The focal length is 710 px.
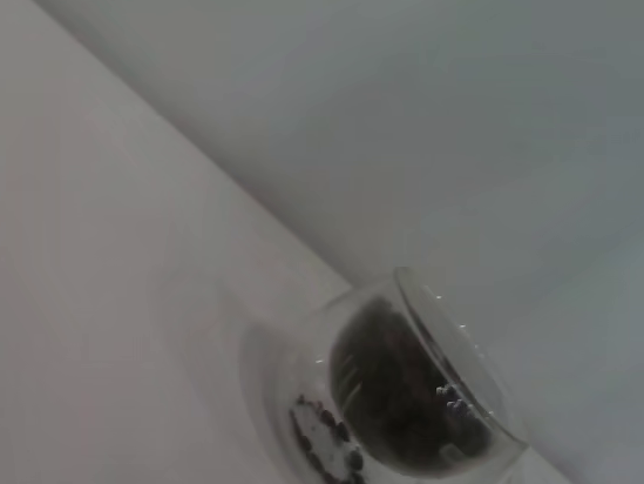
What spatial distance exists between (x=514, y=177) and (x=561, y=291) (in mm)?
119

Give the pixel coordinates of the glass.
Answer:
[447,360]

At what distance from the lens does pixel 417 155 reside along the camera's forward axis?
1.504ft

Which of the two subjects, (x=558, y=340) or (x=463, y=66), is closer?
(x=463, y=66)

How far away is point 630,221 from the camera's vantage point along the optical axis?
1.695 ft

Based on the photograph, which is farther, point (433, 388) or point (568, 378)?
point (568, 378)

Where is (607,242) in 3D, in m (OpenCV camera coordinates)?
(0.204, 0.001, 0.525)

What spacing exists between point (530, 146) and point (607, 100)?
5.2 cm

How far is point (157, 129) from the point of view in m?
0.39

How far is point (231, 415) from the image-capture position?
0.26 m

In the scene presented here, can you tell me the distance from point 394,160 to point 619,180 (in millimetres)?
159

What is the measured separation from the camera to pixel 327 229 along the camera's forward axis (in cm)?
48.4

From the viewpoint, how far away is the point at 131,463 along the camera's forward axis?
198mm

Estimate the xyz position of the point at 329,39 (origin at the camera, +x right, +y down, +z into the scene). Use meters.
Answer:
(0.004, -0.114, 0.404)

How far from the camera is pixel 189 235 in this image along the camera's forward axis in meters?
0.33

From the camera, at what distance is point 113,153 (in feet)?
1.06

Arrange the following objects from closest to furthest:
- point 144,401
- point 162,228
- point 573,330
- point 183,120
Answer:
point 144,401, point 162,228, point 183,120, point 573,330

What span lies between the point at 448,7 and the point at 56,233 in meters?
0.26
